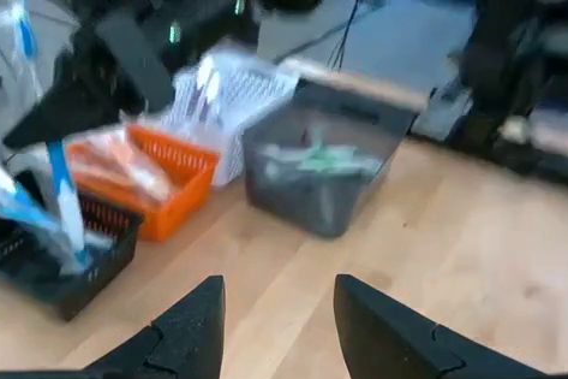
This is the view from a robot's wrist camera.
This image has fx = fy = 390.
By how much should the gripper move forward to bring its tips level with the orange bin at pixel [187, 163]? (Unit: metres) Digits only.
0.339

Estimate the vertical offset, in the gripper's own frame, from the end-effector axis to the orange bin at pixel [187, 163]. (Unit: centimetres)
3.4 down

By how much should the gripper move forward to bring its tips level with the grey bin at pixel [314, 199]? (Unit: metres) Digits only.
0.272

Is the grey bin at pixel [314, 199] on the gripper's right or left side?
right

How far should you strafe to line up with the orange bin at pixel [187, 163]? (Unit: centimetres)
7.1 left

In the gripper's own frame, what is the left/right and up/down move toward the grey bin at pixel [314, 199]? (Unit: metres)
0.061 right; 0.056 down

